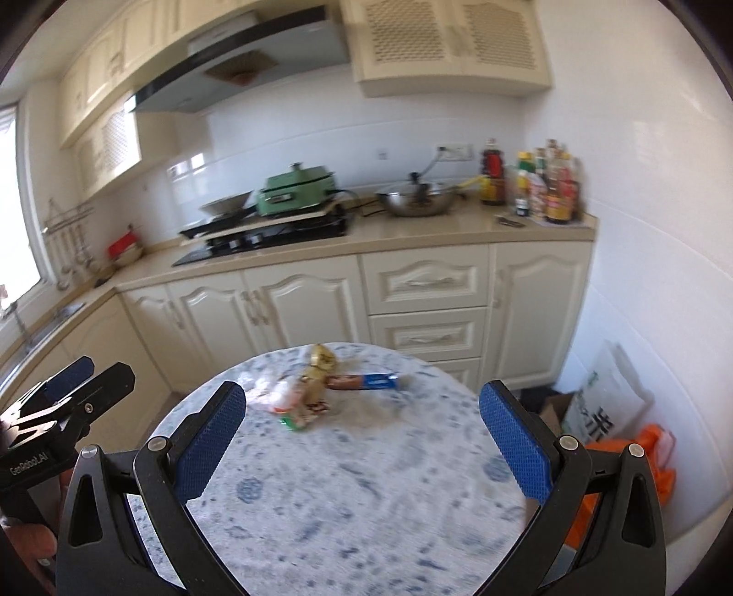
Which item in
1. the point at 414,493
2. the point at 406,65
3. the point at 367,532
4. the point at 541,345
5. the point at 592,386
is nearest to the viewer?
the point at 367,532

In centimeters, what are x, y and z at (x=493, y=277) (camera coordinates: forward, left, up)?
(80.7, -41.5, 7.2)

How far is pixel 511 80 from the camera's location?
0.686m

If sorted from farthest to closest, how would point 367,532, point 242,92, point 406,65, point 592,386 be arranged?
point 242,92, point 406,65, point 592,386, point 367,532

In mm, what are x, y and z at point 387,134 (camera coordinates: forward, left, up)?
(1110, -129, 744)

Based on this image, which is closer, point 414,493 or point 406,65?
point 414,493

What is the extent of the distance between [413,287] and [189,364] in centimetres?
109.5

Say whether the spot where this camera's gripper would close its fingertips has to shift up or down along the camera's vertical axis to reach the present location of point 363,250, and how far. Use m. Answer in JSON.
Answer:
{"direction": "up", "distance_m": 0.182}

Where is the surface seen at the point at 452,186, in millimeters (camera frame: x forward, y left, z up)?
(894, -325, 397)

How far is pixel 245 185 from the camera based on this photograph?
1.272m

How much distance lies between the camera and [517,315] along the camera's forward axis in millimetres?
865

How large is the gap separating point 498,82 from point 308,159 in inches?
35.78

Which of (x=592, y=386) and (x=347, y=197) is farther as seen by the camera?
(x=347, y=197)

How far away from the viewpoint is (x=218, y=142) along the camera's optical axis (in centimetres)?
116.1

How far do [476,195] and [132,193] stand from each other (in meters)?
2.034

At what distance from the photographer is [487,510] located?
216 millimetres

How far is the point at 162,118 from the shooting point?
99.0 centimetres

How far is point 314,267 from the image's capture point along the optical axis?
0.850 meters

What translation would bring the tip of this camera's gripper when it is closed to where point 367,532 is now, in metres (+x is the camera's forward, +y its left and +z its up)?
(0.096, -0.008, -0.209)

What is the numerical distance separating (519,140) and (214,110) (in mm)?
1526

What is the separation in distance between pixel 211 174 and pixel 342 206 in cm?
79.1

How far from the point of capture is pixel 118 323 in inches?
38.60

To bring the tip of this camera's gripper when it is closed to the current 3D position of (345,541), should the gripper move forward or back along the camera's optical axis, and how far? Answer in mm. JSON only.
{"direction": "forward", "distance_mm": 88}

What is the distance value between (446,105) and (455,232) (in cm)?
73.2

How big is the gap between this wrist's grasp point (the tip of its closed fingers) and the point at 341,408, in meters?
0.290

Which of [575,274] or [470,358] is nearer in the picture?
[575,274]

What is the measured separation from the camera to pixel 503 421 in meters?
0.085
